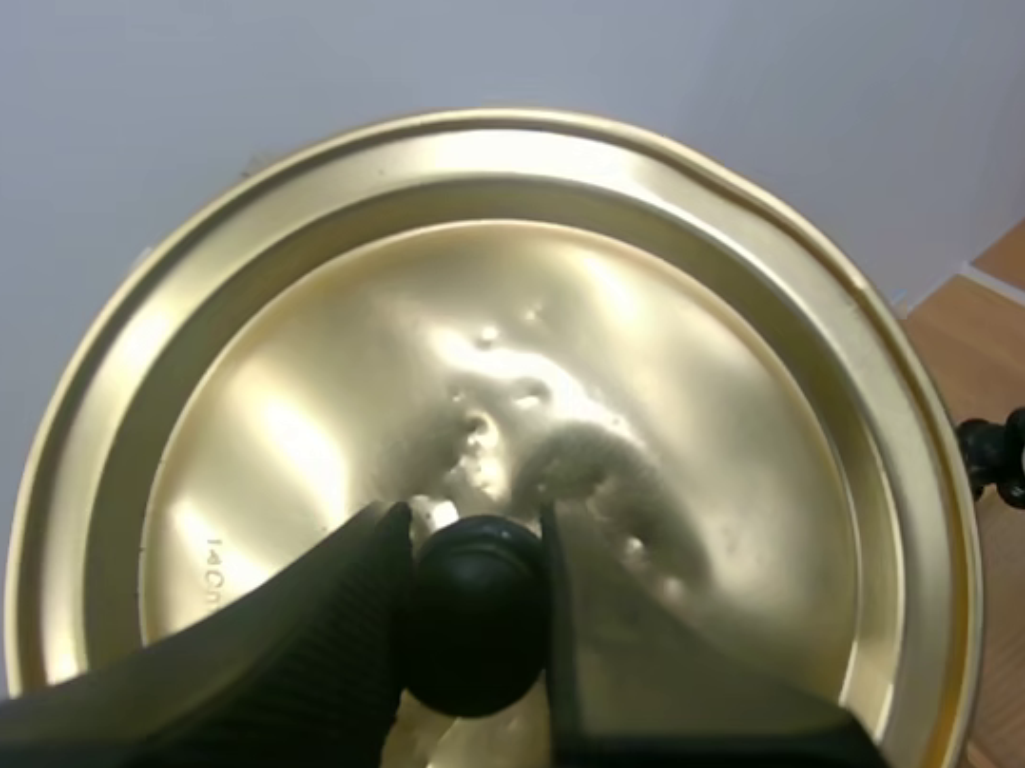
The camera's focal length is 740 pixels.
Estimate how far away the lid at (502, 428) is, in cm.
13.3
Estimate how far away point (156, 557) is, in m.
0.14
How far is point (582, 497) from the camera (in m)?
0.14
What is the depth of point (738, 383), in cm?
14.1
